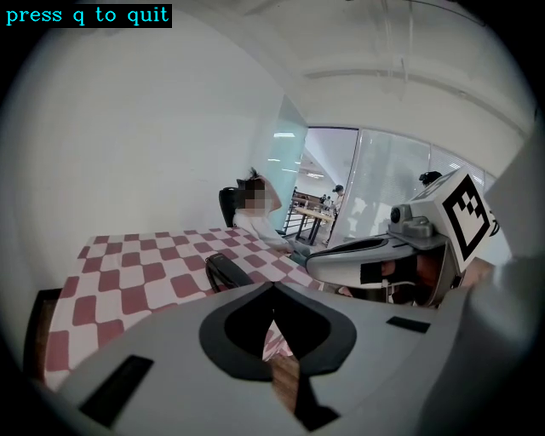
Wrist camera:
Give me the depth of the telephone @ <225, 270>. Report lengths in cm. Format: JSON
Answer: {"estimate_cm": 33.0}
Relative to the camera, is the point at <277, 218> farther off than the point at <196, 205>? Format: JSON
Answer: {"estimate": true}
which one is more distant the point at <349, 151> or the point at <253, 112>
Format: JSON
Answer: {"estimate": "point at <349, 151>"}
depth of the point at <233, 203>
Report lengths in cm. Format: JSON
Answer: {"estimate_cm": 94.2}
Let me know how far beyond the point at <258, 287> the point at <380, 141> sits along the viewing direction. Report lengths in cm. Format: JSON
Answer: {"estimate_cm": 128.6}
